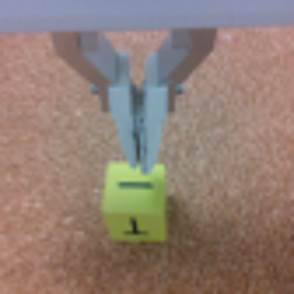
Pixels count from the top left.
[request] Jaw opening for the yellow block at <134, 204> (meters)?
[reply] 0.035 meters
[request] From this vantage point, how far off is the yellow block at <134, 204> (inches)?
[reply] 8.0 inches
